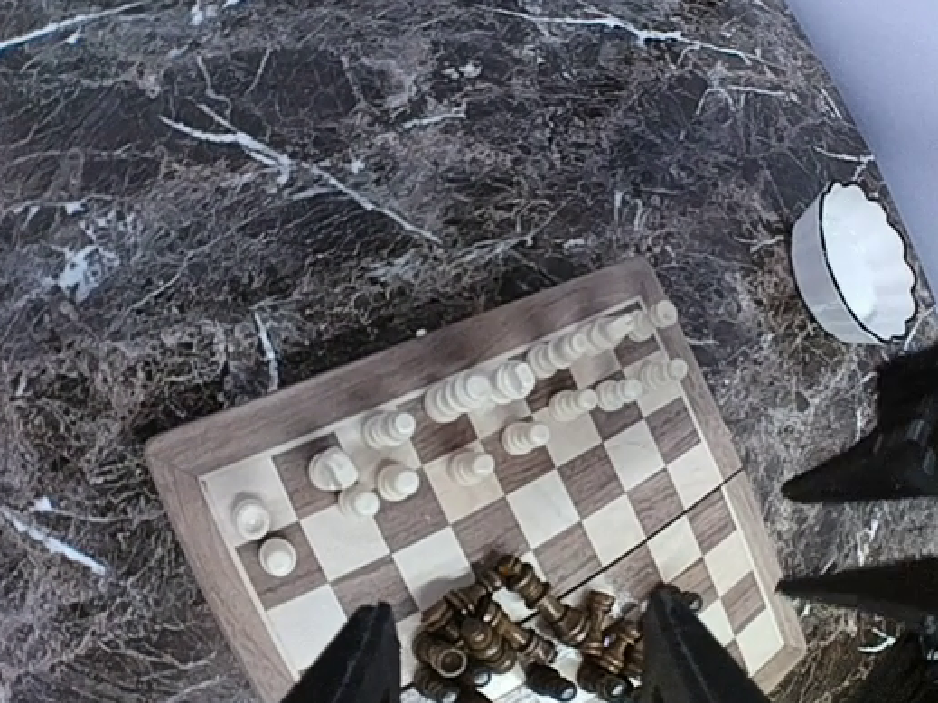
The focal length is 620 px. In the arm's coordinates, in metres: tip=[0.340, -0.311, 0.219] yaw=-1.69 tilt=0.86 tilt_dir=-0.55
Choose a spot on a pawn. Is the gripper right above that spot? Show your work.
Pawn: pixel (568, 403)
Spot straight below the gripper: (337, 558)
Gap right in the picture ≈ 0.105 m
Gap up in the picture ≈ 0.074 m
Picture right, in the arm's axes = (cos(yaw), sin(yaw)) = (cos(-1.69), sin(-1.69)) = (-0.119, -0.993)
Picture up, in the arm's axes = (-sin(yaw), cos(yaw)) = (0.993, -0.119)
Move = gap right × picture right + gap up × picture up = 0.105 × (-0.119, -0.993) + 0.074 × (0.993, -0.119) = (0.061, -0.113) m
New position = tip + move = (0.340, -0.311) + (0.061, -0.113) = (0.401, -0.424) m
Length of the move = √(0.061² + (-0.113)²) = 0.128 m
Lined up (within 0.02 m)? 0.128 ≥ 0.02, so no
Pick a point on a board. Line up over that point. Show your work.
Board: pixel (637, 499)
Spot straight below the gripper: (337, 558)
Gap right in the picture ≈ 0.154 m
Gap up in the picture ≈ 0.026 m
Picture right, in the arm's axes = (cos(yaw), sin(yaw)) = (cos(-1.69), sin(-1.69)) = (-0.119, -0.993)
Picture up, in the arm's axes = (-sin(yaw), cos(yaw)) = (0.993, -0.119)
Move = gap right × picture right + gap up × picture up = 0.154 × (-0.119, -0.993) + 0.026 × (0.993, -0.119) = (0.007, -0.156) m
New position = tip + move = (0.340, -0.311) + (0.007, -0.156) = (0.347, -0.467) m
Length of the move = √(0.007² + (-0.156)²) = 0.156 m
Lined up already (within 0.02 m)? 0.156 ≥ 0.02, so no
